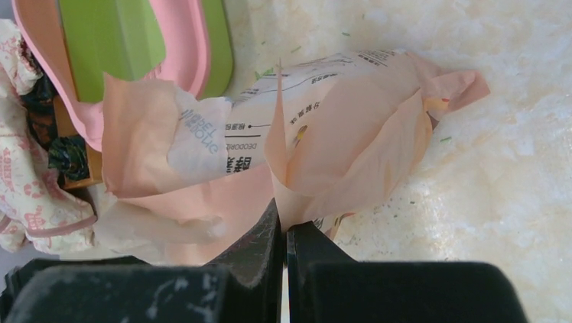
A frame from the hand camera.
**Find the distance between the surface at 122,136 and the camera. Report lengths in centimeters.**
From where the picture was taken, the surface at 122,136 is about 20.7 centimeters away.

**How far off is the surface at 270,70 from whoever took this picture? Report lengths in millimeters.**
Along the camera's viewing axis, the surface at 270,70 is 416 millimeters out.

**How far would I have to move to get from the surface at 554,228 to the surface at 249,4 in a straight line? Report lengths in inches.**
A string stretched from the surface at 554,228 to the surface at 249,4 would measure 16.1 inches.

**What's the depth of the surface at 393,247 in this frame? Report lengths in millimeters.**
From the viewpoint of this photo, the surface at 393,247 is 345 millimeters away.

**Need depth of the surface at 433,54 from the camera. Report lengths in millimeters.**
The camera is separated from the surface at 433,54 by 312 millimeters.

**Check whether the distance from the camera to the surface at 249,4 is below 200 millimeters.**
no

